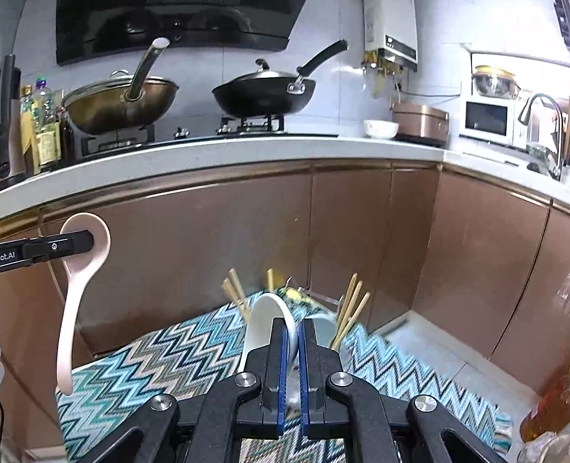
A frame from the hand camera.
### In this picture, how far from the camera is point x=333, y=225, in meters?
That's 0.684 meters.

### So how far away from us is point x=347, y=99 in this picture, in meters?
1.267 meters.

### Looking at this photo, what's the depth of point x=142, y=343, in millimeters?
432 millimeters.

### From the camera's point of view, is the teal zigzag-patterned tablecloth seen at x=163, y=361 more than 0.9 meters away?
no

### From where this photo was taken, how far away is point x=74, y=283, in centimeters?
17.0 centimeters from the camera.

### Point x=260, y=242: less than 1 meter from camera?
yes

